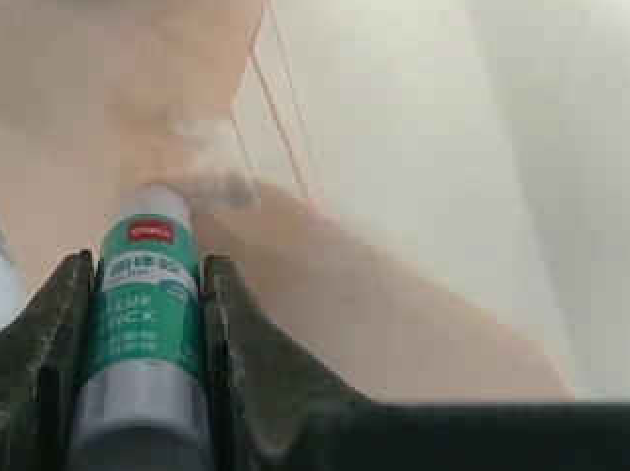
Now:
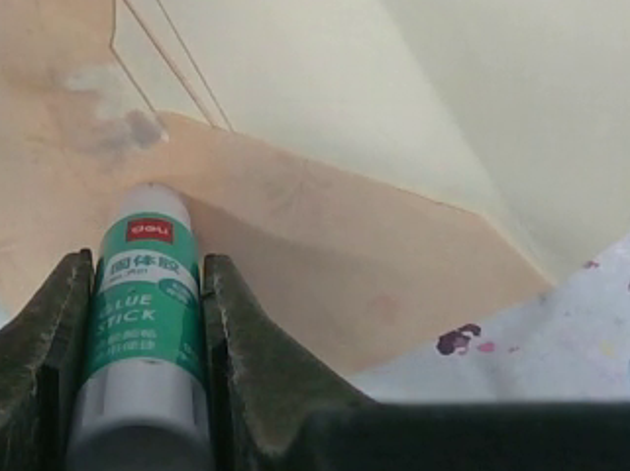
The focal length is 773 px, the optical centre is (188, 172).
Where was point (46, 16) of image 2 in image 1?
[170, 60]
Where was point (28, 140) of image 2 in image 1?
[117, 173]
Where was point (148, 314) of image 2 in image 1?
moved
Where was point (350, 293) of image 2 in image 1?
[399, 391]
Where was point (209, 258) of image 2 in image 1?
on the gripper
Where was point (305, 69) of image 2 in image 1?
[415, 172]
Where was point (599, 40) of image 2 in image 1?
out of view
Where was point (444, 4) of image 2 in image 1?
[565, 145]
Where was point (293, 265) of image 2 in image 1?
[351, 353]
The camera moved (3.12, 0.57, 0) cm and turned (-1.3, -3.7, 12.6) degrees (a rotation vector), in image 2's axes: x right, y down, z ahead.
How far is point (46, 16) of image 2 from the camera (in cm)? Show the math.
In image 1: (170, 60)
Lens distortion: small
Corrected for the turn = (170, 60) rotated by (1.3, 3.7, -12.6) degrees = (194, 43)
Disparity in x = 194 - 46 = 148 px
Pixels from centre = 194 - 188 = 6 px
Depth = (focal length × move right - pixels from centre × move ahead) / disparity = (773 × 3.12 - 6 × 0) / 148 = (2411.76 - 0) / 148 = 2411.76 / 148 = 16.3 cm
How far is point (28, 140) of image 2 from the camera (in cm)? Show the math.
In image 1: (117, 173)
Lens distortion: small
Corrected for the turn = (117, 173) rotated by (1.3, 3.7, -12.6) degrees = (167, 166)
Disparity in x = 167 - 28 = 139 px
Pixels from centre = 167 - 188 = -21 px
Depth = (focal length × move right - pixels from centre × move ahead) / disparity = (773 × 3.12 - (-21) × 0) / 139 = (2411.76 - 0) / 139 = 2411.76 / 139 = 17.4 cm
